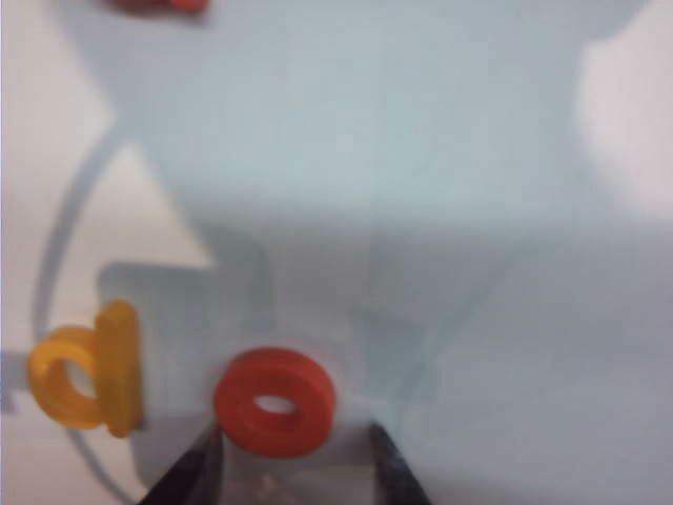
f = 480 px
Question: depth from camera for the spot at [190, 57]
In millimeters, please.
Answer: Depth: 76 mm.

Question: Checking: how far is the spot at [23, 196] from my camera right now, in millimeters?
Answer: It's about 90 mm away.

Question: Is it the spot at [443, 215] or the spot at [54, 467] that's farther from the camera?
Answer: The spot at [54, 467] is further away.

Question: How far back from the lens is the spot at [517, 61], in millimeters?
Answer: Looks like 70 mm.

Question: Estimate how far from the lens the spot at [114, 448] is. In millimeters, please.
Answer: 113 mm, roughly.

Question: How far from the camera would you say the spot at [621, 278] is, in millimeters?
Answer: The camera is 81 mm from the spot at [621, 278].

